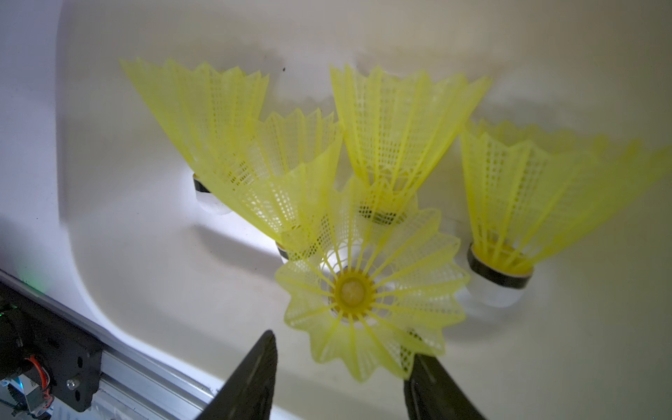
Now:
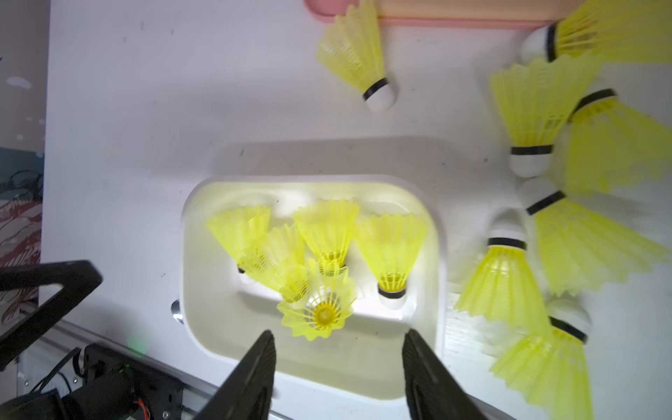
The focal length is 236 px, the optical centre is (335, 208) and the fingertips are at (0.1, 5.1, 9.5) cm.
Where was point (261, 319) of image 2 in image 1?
[233, 277]
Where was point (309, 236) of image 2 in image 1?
[352, 132]
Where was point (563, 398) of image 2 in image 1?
out of view
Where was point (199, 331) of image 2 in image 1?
[104, 291]
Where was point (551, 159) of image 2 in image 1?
out of view
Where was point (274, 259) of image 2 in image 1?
[269, 174]
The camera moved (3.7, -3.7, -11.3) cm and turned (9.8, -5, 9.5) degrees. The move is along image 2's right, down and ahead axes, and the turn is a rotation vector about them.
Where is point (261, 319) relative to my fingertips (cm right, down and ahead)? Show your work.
Match in image 1: (233, 277)
Lens distortion: small, but non-square pixels can throw off triangulation
Depth ≈ 26.8 cm
Right of the camera ≈ -8.4 cm
Down from the camera ≈ 11.8 cm
Offset = (right, down, depth) − fingertips = (-8.4, 11.8, 26.8) − (0.1, 5.1, 9.5) = (-8.5, 6.7, 17.3) cm
Would the fingertips close on that exact spot? no
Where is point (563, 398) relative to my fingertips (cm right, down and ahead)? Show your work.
Match in image 1: out of view, so can't triangulate
Depth ≈ 15.4 cm
Right of the camera ≈ 14.9 cm
Down from the camera ≈ 11.6 cm
Offset = (right, down, depth) − fingertips = (14.9, 11.6, 15.4) − (0.1, 5.1, 9.5) = (14.8, 6.5, 5.9) cm
Would the fingertips close on that exact spot? no
